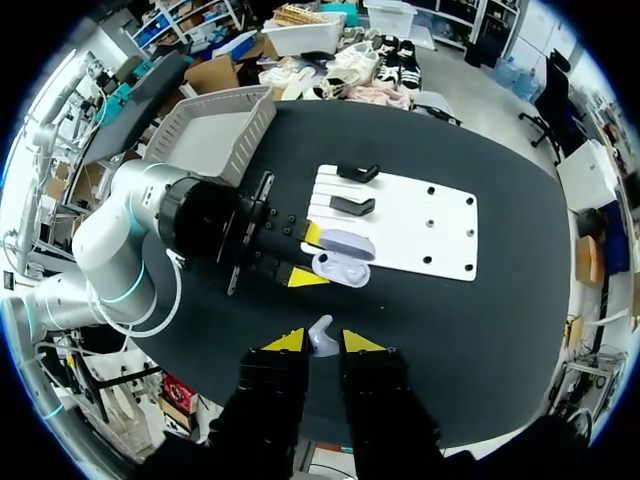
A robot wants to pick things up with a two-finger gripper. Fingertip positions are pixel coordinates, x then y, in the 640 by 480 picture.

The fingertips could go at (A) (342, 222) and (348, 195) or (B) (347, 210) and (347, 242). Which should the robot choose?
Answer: A

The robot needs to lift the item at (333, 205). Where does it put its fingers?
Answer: [[349, 221], [353, 197]]

